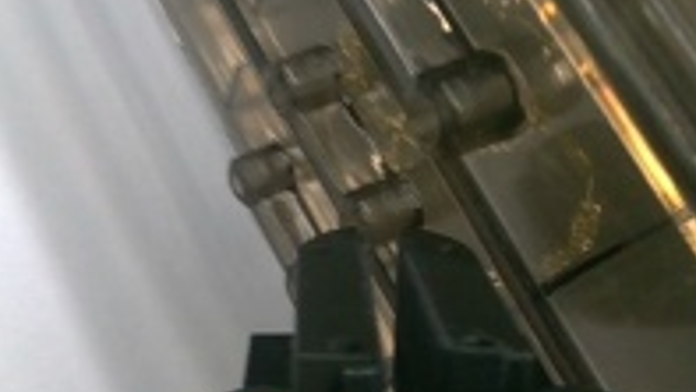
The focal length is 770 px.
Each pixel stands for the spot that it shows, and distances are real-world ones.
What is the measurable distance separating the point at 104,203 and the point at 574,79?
113 mm

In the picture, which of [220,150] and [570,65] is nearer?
[570,65]

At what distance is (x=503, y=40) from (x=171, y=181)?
0.328 ft

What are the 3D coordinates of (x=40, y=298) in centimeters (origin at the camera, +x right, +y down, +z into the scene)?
(-6.3, 2.1, 15.3)

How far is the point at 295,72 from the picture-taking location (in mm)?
134

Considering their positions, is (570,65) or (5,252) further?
(5,252)

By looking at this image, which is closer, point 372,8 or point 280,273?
point 372,8

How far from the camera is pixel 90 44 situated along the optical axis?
181 millimetres

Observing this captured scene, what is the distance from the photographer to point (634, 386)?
0.09m

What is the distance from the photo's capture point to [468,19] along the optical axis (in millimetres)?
96

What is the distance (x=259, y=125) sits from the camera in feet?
0.53

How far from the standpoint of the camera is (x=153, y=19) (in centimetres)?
18.9

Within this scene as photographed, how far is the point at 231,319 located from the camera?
0.536 feet

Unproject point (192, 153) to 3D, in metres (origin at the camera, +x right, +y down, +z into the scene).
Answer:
(-0.036, -0.010, 0.177)

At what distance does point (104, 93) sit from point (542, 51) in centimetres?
11.9

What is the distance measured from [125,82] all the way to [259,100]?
0.135 ft

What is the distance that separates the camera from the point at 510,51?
92 millimetres

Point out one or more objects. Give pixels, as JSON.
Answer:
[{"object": "small clear drawer knob", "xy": [386, 196]}]
